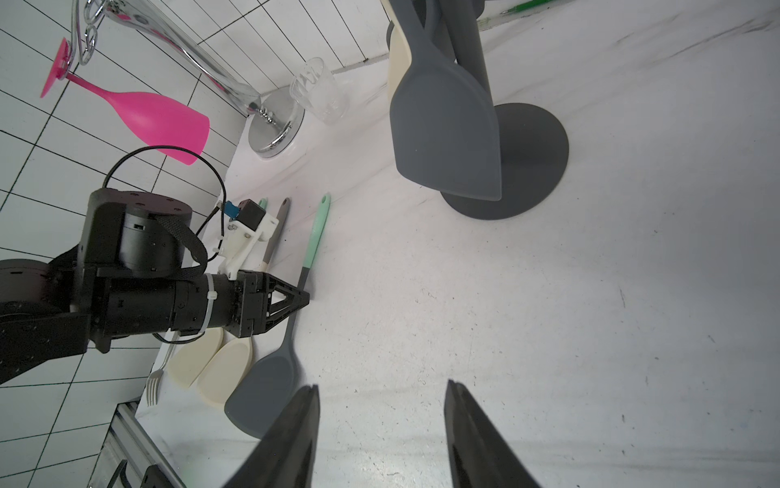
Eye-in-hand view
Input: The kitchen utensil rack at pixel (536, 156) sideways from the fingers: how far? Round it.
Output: Maybe 7 inches right.
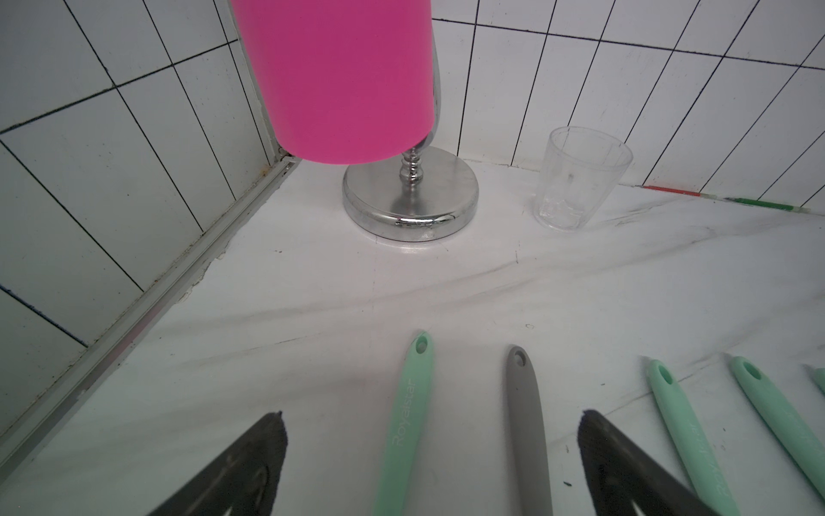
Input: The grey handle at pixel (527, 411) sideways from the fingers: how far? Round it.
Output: Maybe 2 inches right.
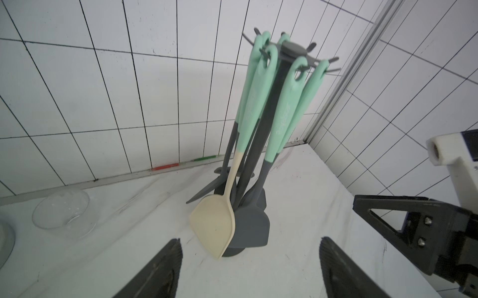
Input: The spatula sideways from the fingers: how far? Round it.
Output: Maybe 2 inches left.
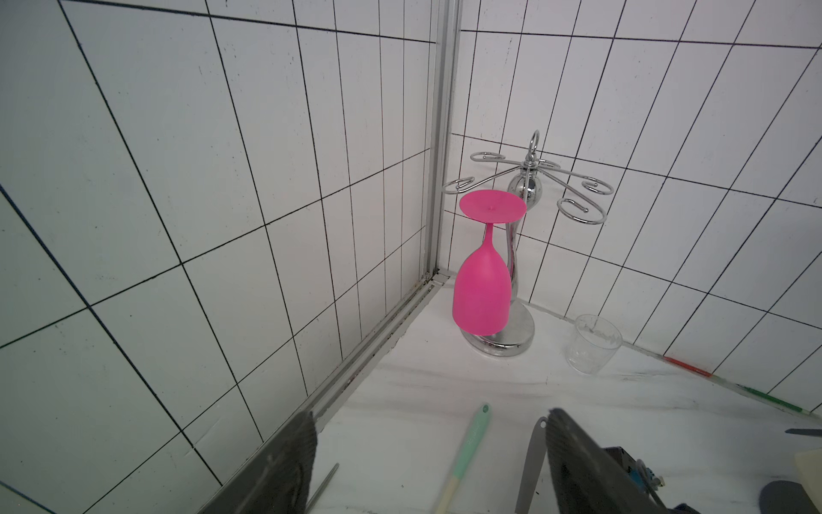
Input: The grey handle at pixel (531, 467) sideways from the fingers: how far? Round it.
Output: Maybe 5 inches right.
